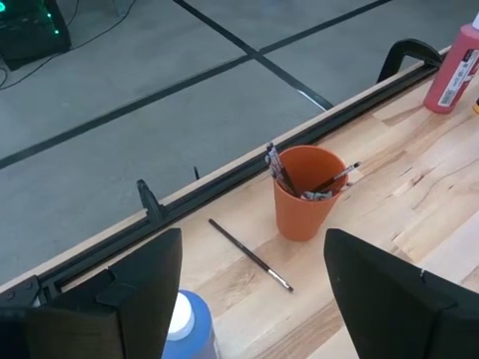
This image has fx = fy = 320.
If the camera's view of one object were obstructed by the other after lining them up, which would be getting obstructed, the orange cup or the blue bottle at pixel (190, 344)? the orange cup
If the blue bottle at pixel (190, 344) were turned to face the orange cup, would it be facing to the left or right in the photo? right
Scanning the camera image from right to left, does the orange cup show up earlier than the gripper? yes
A gripper starting at the camera moves straight at a fixed speed. Which of the orange cup or the blue bottle at pixel (190, 344) takes less time to reach? the blue bottle
